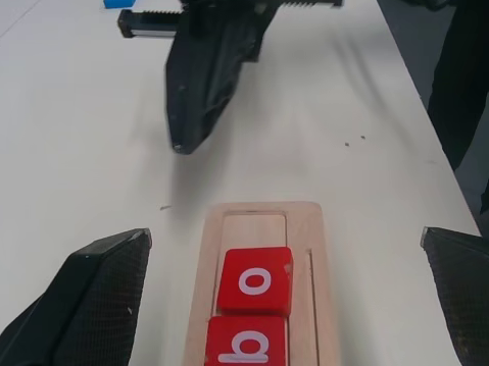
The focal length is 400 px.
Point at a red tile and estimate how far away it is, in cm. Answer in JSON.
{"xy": [246, 346], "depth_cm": 15.4}
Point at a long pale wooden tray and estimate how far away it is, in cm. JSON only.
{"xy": [235, 225], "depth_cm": 20.9}
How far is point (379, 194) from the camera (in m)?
0.228
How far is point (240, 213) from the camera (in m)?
0.215
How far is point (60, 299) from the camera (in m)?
0.066
